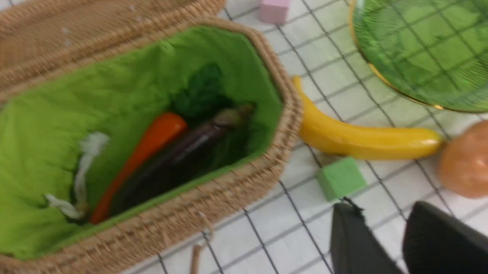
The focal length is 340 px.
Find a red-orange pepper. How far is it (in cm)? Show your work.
Position in the image: (152, 138)
Endpoints: (103, 198), (178, 115)
Apparent size = √((178 − 103)² + (198 − 115)²) = 112 px
Physical size ≈ 10.6 cm
Distance from the camera = focal length × physical size / apparent size = 340 × 10.6 / 112 = 32.2 cm
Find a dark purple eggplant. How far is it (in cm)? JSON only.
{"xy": [179, 164], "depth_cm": 31.2}
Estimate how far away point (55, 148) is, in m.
0.31
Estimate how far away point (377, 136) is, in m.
0.35
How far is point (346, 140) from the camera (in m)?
0.34
